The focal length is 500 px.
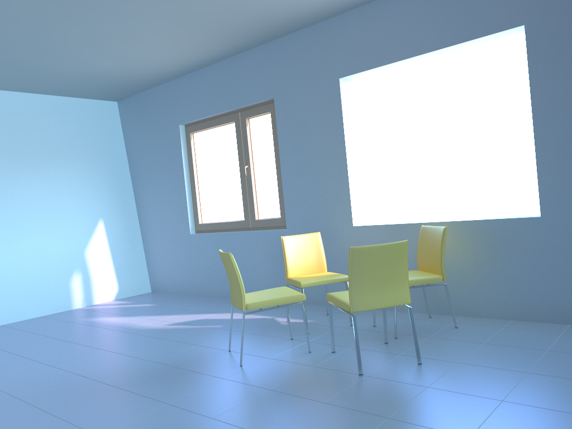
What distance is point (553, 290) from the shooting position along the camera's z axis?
326 cm

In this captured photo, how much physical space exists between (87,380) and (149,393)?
1.89 ft

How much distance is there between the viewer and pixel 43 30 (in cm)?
389

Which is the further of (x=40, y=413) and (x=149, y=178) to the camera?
(x=149, y=178)

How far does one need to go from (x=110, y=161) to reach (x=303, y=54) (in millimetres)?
3083

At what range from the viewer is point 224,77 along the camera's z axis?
5.13 metres

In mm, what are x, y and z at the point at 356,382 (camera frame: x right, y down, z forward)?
(369, 876, 2585)

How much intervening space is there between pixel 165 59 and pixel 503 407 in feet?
13.9

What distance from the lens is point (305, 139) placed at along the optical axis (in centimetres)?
451

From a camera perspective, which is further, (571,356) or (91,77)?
(91,77)

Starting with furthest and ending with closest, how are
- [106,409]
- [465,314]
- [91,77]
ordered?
1. [91,77]
2. [465,314]
3. [106,409]

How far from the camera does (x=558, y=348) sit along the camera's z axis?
9.16ft

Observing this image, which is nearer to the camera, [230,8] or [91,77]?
[230,8]

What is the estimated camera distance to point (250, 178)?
508 centimetres

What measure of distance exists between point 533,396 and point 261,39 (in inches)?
144

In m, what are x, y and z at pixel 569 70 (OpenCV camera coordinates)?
(1.77, -0.90, 3.10)

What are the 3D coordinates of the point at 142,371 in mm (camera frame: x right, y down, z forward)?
(-903, 987, 3109)

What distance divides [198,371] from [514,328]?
81.3 inches

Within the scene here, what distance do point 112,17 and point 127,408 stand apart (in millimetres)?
2827

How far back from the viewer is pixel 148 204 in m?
6.21

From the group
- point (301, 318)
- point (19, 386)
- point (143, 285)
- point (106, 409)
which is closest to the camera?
point (106, 409)

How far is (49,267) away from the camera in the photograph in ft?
17.9

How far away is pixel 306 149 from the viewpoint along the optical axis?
14.8ft
